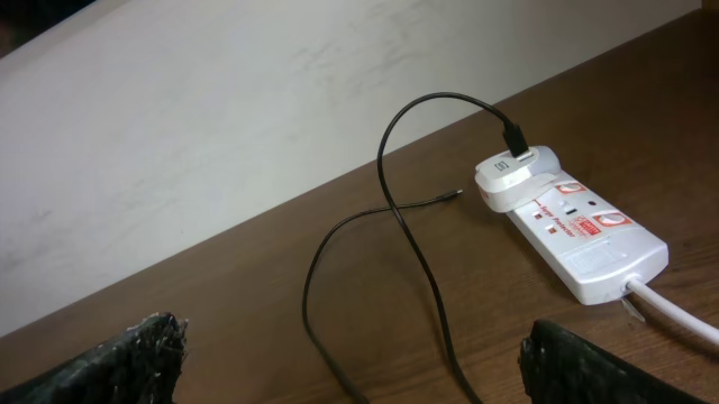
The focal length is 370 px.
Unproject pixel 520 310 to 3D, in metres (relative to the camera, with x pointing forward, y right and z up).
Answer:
(0.274, 0.124, -0.082)

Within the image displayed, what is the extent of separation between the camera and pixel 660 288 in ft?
0.791

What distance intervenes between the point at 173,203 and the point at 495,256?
0.538m

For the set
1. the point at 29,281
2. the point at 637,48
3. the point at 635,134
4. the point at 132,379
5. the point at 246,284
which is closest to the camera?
the point at 132,379

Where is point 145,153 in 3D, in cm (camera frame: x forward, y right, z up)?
(58.7, -34.1, 7.8)

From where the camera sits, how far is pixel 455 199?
0.427 metres

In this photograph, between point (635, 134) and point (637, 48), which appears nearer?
point (635, 134)

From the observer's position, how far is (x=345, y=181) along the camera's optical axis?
60.7 cm

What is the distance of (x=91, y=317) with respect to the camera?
0.619 meters

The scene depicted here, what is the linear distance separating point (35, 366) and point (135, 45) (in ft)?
1.684

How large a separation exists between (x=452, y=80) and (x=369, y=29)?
151mm

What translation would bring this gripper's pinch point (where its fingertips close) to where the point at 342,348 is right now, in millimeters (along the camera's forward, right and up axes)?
(225, -12, -95)

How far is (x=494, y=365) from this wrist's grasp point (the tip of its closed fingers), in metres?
0.197

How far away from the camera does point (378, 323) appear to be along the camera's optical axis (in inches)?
12.78

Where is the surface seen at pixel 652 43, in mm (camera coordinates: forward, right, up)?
(527, 432, 231)

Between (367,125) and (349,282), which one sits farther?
(367,125)

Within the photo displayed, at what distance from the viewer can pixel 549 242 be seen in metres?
0.282

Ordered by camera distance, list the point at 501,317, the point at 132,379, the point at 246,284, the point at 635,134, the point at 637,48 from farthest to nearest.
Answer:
the point at 637,48
the point at 246,284
the point at 635,134
the point at 501,317
the point at 132,379

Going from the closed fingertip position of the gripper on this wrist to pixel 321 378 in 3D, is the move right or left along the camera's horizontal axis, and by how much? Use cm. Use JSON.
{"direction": "left", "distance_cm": 2.9}

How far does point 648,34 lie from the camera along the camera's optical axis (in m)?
0.556

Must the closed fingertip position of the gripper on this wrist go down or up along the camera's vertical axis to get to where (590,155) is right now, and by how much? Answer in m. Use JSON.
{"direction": "up", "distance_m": 0.084}

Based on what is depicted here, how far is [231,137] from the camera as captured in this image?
1.926 ft

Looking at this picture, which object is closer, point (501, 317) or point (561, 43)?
point (501, 317)

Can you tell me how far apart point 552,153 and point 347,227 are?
0.840ft

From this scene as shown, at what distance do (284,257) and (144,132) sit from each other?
0.313 m

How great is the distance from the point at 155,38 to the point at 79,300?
0.530m

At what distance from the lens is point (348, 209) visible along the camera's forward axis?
0.521m
